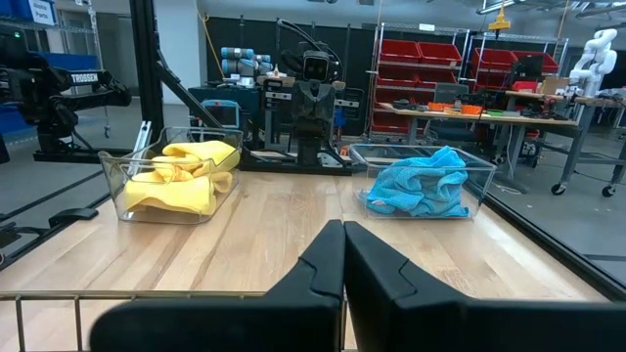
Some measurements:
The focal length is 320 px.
Set the gripper width for the blue towel: how wide is it?
(A) 154 millimeters
(B) 96 millimeters
(C) 247 millimeters
(D) 60 millimeters
(A) 154 millimeters
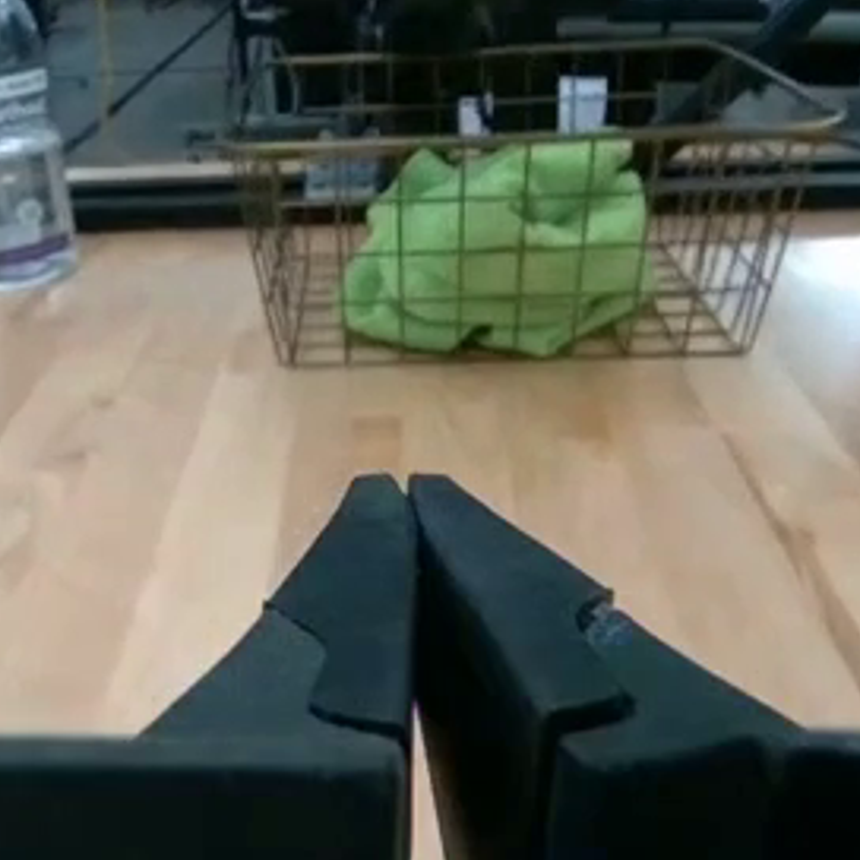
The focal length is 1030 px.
Set the gripper width for the cloth at column 497, row 264: how wide is it?
(A) 69 millimeters
(B) 47 millimeters
(C) 101 millimeters
(D) 147 millimeters
(C) 101 millimeters
